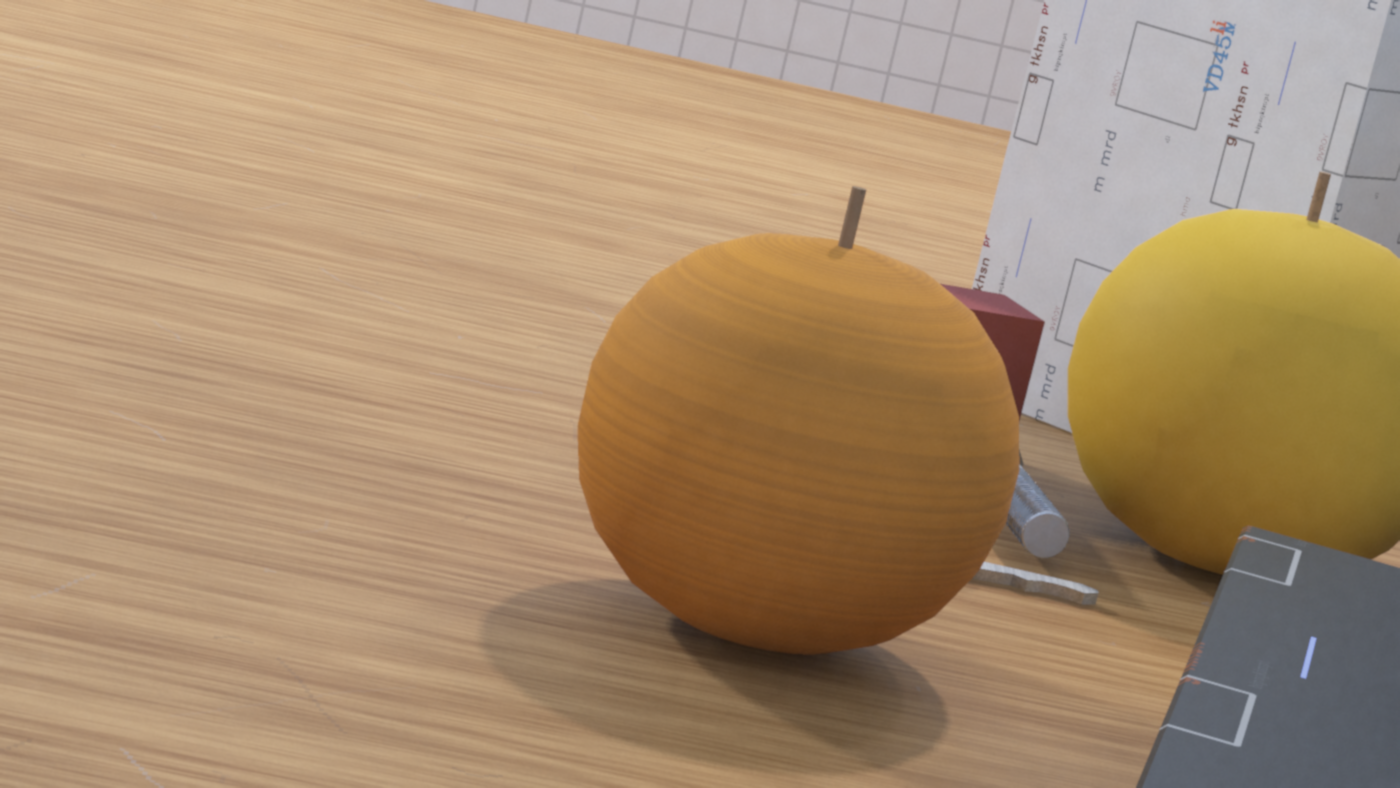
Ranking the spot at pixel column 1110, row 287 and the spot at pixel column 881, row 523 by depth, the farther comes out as the spot at pixel column 1110, row 287.
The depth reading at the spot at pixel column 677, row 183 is 101cm.
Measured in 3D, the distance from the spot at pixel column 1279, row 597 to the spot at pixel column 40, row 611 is 18cm.
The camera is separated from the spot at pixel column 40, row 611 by 47cm.
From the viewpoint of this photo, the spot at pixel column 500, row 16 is 133cm away.
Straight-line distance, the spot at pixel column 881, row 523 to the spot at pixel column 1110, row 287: 16cm.
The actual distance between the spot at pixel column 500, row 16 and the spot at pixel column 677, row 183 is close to 35cm.
